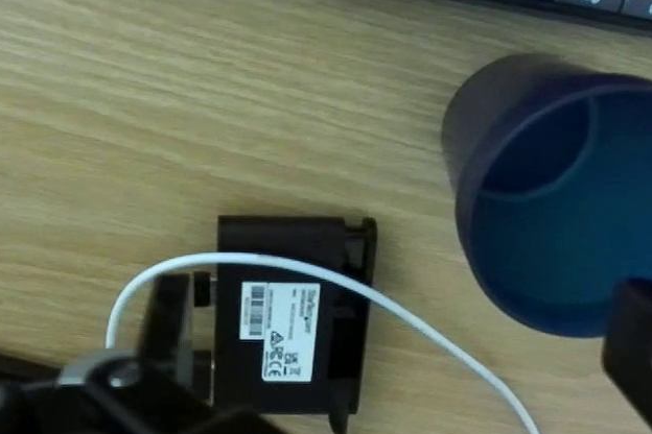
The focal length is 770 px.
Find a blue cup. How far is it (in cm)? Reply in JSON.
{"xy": [598, 168], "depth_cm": 27.5}
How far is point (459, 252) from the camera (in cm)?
30.6
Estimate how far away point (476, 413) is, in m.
0.339
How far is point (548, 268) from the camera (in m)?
0.247
